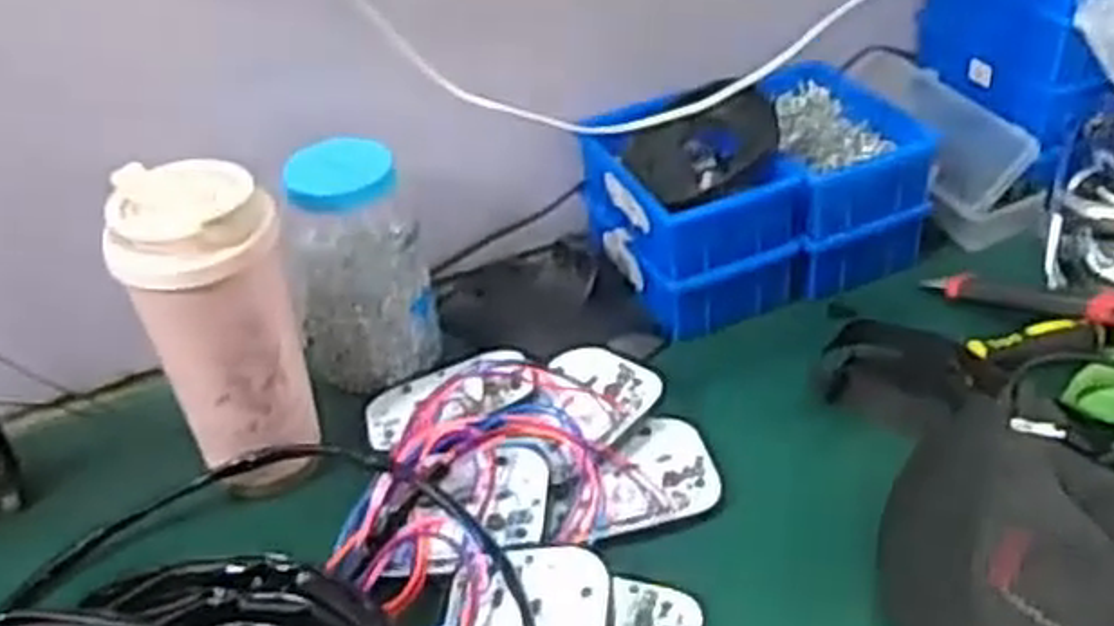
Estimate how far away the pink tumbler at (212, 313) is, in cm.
70.3
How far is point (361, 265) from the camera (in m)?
0.75
